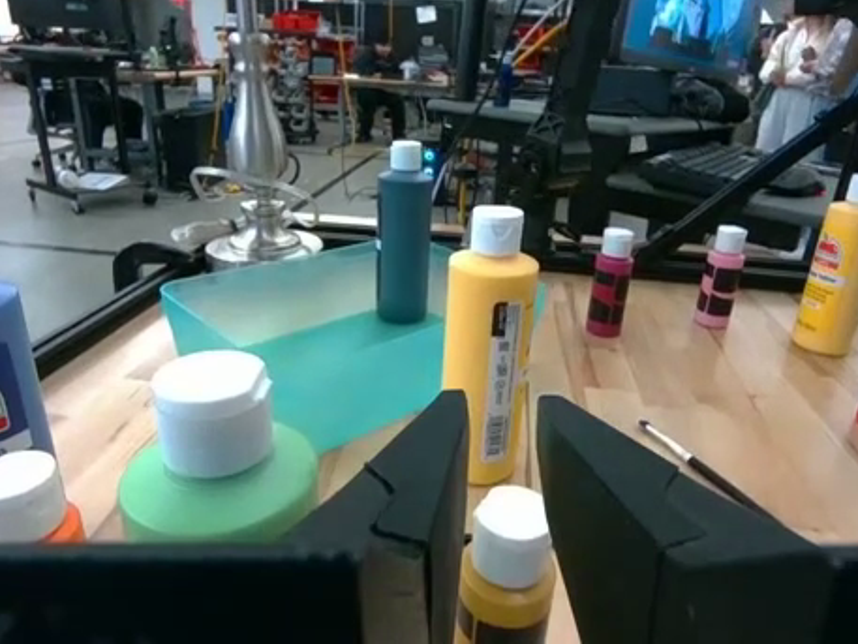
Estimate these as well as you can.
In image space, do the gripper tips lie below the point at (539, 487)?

no

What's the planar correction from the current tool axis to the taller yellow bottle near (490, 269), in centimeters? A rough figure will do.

1 right, 3 down

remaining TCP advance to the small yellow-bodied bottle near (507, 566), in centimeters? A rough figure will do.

6

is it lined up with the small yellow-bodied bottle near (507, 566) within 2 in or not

no

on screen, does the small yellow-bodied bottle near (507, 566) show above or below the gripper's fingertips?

below

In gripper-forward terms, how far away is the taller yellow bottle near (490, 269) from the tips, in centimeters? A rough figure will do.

21

